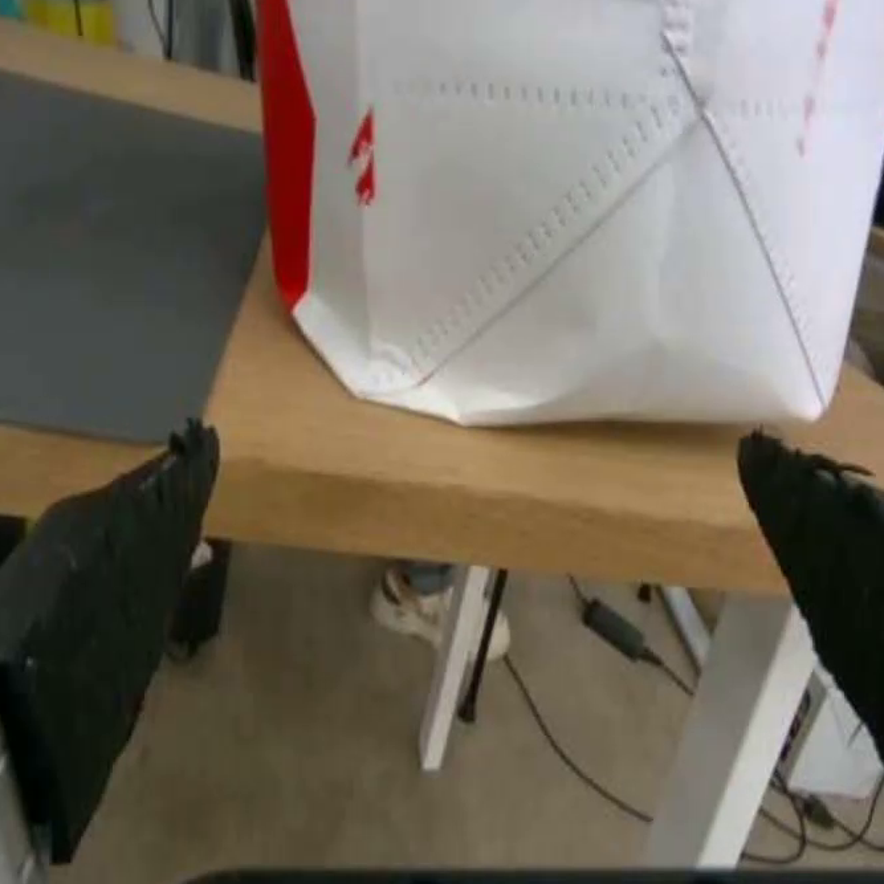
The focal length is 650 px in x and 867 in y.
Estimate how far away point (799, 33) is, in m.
0.199
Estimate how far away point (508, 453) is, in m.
0.211
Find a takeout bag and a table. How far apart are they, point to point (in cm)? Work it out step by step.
Takeout bag: at (590, 198), depth ≈ 20.4 cm
Table: at (537, 502), depth ≈ 19.4 cm
Difference across the image ≈ 7.5 cm
Depth difference = 20.4 - 19.4 = 1.0 cm
Distance = √(difference across the image² + depth difference²) = √(7.5² + 1.0²) = 7.6 cm
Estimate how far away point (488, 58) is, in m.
0.193
